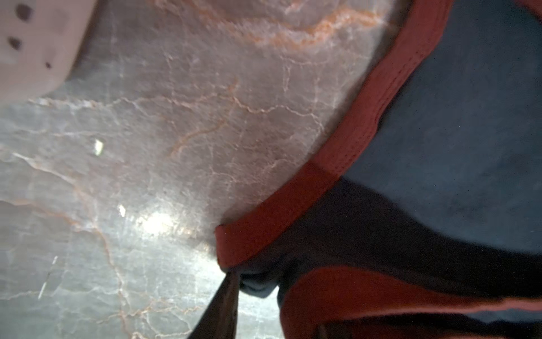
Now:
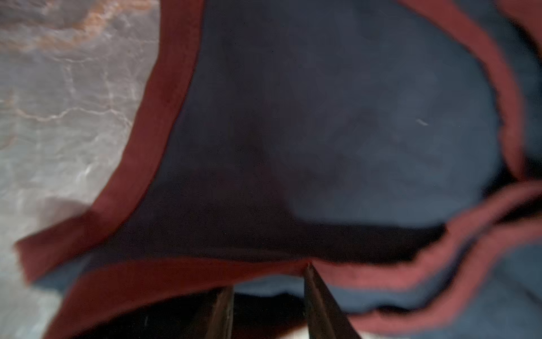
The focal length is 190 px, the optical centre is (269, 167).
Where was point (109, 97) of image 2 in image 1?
[314, 101]
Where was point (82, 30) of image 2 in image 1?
[312, 34]
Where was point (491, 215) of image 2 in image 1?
out of view
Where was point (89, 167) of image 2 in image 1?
[276, 162]
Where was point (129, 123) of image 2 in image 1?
[322, 128]
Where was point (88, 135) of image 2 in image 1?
[285, 132]
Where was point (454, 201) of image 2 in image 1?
out of view
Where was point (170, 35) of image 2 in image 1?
[383, 55]
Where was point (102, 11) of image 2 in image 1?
[334, 20]
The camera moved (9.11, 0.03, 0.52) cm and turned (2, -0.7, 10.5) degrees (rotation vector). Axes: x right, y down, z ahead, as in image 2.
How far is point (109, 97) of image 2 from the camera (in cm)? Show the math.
Same point in image 1: (314, 101)
Lens distortion: small
Without the rotation = (314, 101) rotated by (-2, 0.7, -10.5) degrees = (304, 101)
Disparity in x = 304 − 109 = 195 px
Pixels from centre = 304 − 269 = 35 px
Depth = (focal length × move right − pixels from centre × move ahead) ÷ disparity = (190 × 9.11 − 35 × 0.52) ÷ 195 = (1730.9 − 18.2) ÷ 195 = 1712.7 ÷ 195 = 8.8 cm
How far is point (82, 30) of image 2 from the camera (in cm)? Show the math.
Same point in image 1: (312, 34)
Lens distortion: small, but non-square pixels can throw off triangulation
Depth ≈ 8.2 cm
